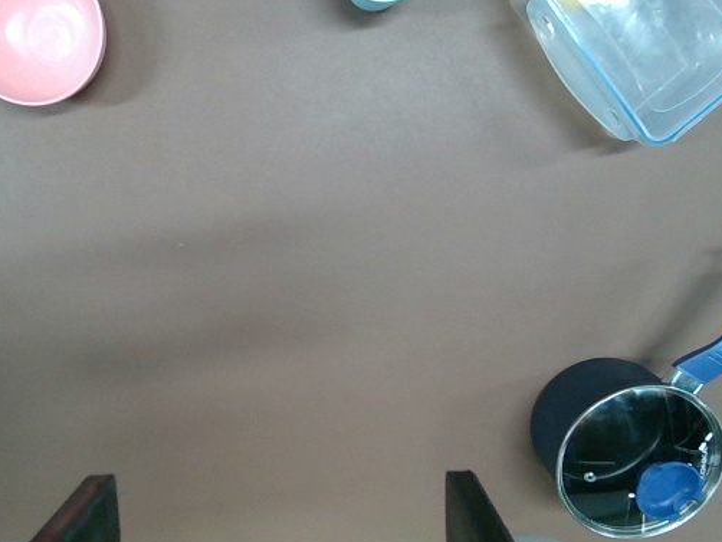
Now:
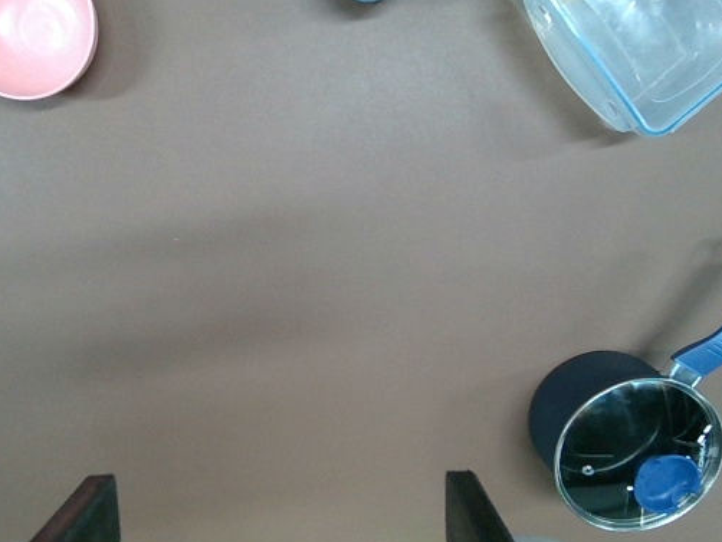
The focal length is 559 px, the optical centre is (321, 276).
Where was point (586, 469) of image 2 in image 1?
[588, 476]
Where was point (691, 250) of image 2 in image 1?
[692, 258]
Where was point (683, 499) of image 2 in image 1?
[685, 507]
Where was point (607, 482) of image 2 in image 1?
[609, 489]
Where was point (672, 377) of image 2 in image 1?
[674, 384]
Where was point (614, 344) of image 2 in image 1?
[616, 351]
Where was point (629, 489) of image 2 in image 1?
[631, 496]
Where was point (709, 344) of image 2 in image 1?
[711, 351]
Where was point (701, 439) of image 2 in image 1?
[702, 446]
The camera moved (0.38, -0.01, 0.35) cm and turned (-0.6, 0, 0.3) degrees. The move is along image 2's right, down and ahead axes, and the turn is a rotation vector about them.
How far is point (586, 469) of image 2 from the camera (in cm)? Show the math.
Match in image 1: (588, 476)
Lens distortion: small
With the camera's turn undone = (588, 476) rotated by (0.6, 0, -0.3) degrees = (588, 468)
Disparity in x = 588 - 586 = 2 px, too small to triangulate
Depth by eye ≈ 60.5 cm
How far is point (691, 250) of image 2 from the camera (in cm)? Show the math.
Match in image 1: (692, 258)
Lens distortion: small
With the camera's turn undone = (692, 258) rotated by (0.6, 0, -0.3) degrees = (692, 250)
Disparity in x = 692 - 691 = 1 px, too small to triangulate
Depth by eye ≈ 58.2 cm
